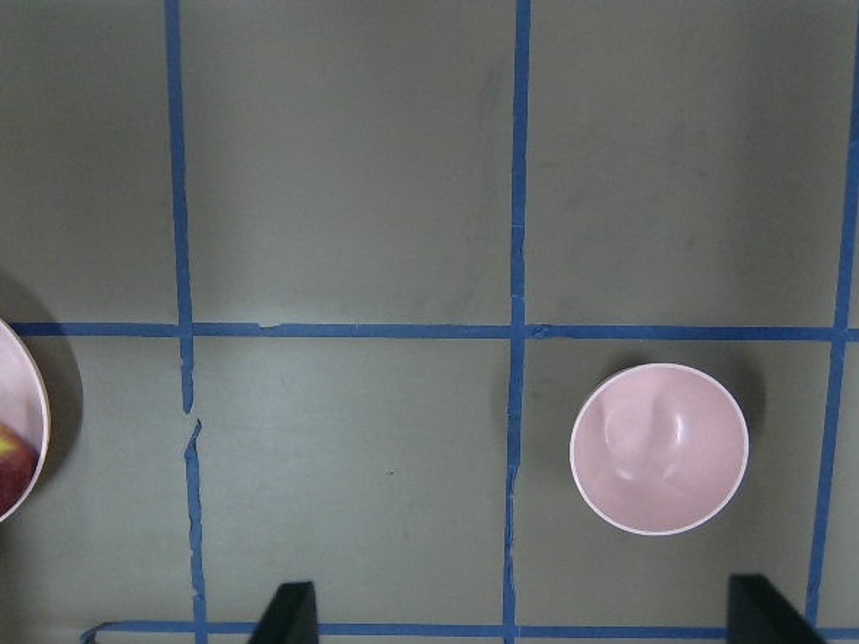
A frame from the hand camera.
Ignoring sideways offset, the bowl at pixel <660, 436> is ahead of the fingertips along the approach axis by 13 in.
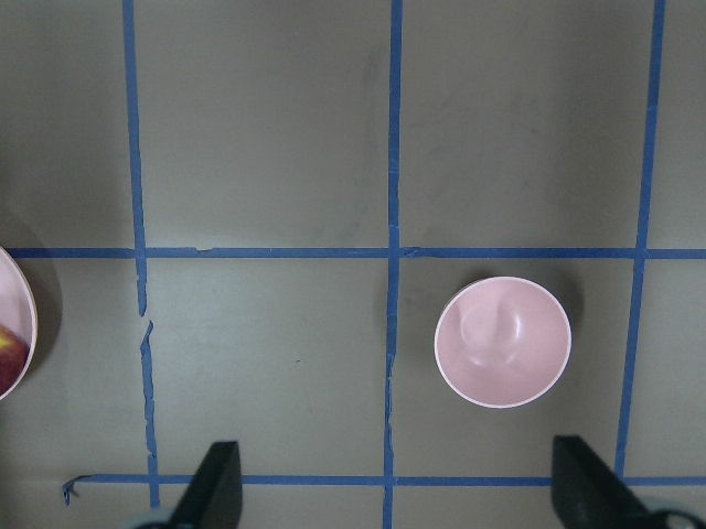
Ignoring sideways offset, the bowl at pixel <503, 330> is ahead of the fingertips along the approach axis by 13 in.
